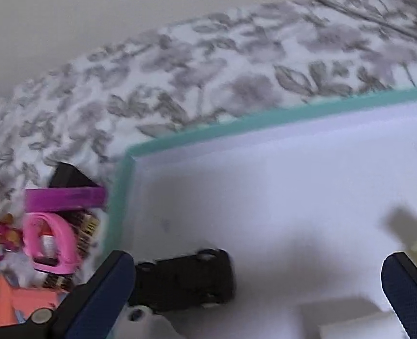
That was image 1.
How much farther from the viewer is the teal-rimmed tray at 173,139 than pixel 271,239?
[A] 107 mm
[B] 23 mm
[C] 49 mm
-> C
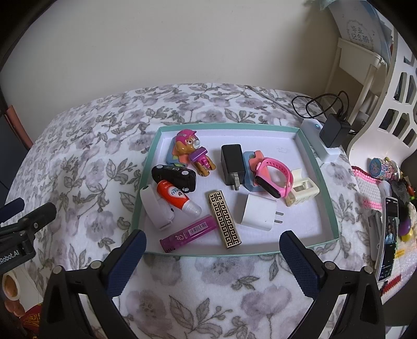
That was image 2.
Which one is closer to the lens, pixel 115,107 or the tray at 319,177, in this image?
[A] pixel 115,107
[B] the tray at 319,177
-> B
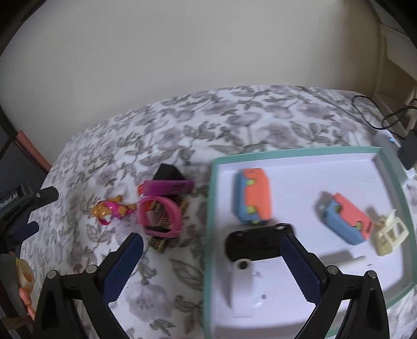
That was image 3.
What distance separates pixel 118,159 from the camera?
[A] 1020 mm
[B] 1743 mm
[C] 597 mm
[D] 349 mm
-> D
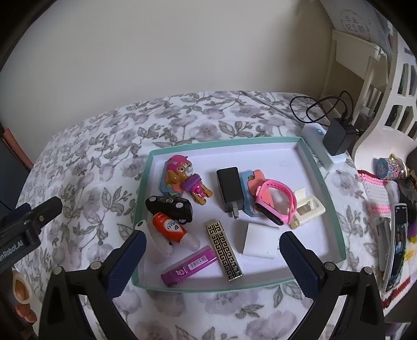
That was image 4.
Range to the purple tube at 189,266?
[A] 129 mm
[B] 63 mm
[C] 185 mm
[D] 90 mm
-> C
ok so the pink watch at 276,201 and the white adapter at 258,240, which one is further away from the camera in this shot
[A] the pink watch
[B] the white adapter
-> A
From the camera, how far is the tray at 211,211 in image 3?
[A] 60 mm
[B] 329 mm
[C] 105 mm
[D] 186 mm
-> D
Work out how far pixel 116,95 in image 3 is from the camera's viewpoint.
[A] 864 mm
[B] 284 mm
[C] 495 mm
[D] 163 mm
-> C
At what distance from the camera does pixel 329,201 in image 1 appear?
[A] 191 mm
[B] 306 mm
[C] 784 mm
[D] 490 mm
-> A
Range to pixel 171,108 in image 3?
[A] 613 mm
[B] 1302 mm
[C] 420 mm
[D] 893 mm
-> C
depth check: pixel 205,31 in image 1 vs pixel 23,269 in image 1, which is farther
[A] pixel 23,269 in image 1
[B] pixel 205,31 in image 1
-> B
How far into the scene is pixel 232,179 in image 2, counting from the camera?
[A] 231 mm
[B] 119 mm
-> A
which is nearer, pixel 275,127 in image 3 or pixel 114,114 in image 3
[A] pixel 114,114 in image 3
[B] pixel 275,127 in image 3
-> B
